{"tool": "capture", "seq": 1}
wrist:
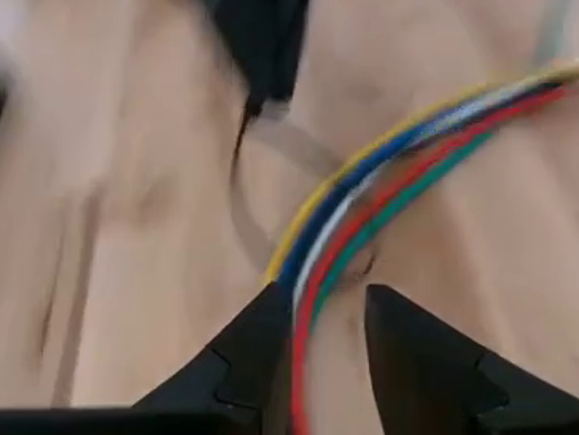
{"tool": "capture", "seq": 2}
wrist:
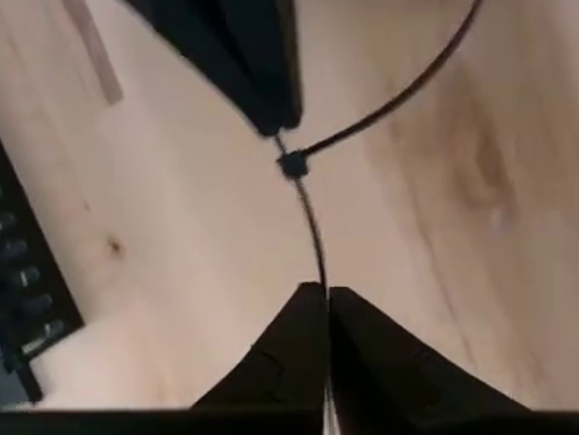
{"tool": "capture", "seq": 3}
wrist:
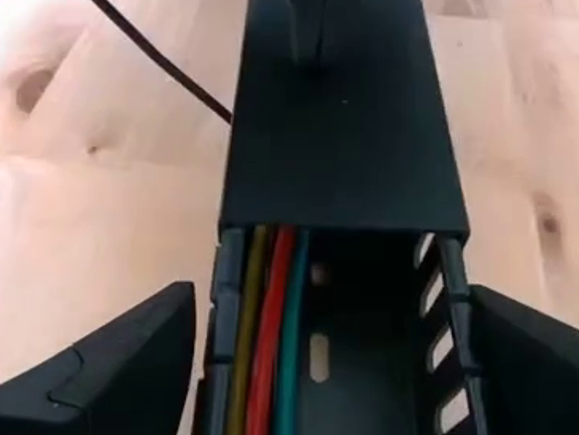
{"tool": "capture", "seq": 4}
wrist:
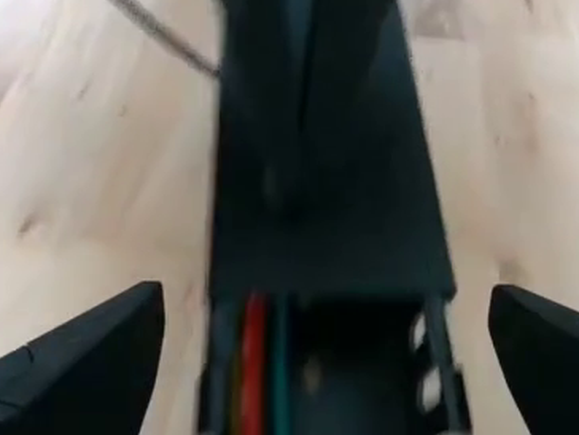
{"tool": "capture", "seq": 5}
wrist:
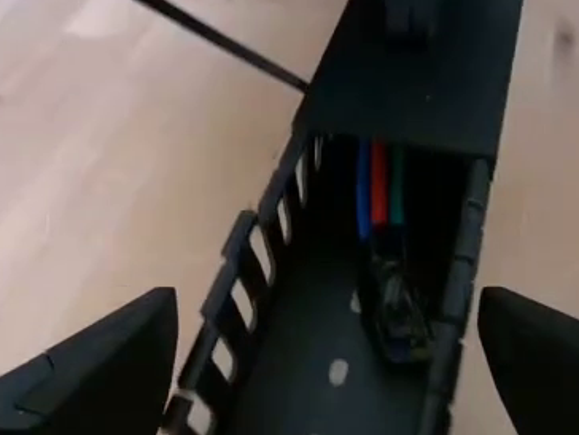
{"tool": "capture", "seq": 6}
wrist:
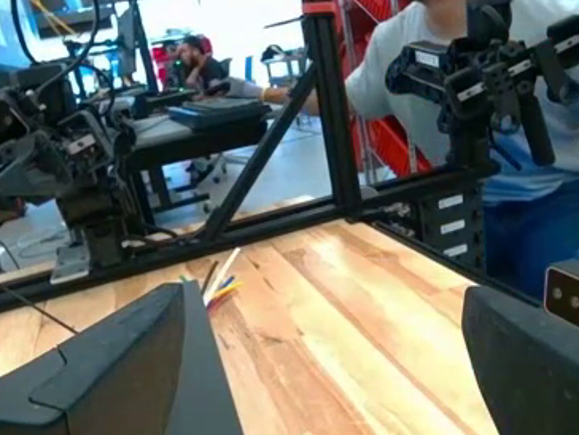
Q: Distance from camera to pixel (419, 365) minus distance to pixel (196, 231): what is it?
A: -0.325 meters.
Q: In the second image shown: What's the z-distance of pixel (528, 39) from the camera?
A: 0.167 meters.
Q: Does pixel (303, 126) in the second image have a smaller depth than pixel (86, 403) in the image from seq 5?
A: No.
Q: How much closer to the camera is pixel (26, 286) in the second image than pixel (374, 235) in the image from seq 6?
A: 0.405 meters.
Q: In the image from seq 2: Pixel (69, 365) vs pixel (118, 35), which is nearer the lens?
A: Pixel (118, 35).
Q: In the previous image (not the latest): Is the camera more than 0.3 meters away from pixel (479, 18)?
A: No.
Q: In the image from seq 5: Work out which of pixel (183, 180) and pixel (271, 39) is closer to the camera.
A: Pixel (183, 180).
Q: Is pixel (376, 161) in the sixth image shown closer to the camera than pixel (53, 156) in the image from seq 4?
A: No.
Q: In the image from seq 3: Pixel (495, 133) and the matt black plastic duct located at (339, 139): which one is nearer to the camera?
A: The matt black plastic duct located at (339, 139).
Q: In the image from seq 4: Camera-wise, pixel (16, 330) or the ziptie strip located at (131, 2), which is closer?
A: Pixel (16, 330).
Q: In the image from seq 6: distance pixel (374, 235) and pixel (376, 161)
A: 1.515 meters.
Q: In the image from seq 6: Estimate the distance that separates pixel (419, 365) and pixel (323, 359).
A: 0.076 meters.
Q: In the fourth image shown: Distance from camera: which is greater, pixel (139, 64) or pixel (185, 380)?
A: Pixel (139, 64).
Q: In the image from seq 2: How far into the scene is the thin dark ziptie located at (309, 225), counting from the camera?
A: 0.204 meters.
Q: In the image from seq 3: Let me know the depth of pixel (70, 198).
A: 0.164 meters.
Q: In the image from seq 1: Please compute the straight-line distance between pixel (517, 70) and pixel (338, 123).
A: 0.102 meters.
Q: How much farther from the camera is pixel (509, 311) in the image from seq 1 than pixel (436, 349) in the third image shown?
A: 0.093 meters.
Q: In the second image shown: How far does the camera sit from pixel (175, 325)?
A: 0.238 meters.
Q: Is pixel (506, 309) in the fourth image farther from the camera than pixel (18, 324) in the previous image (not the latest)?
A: No.
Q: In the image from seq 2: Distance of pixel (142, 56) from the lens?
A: 0.217 meters.
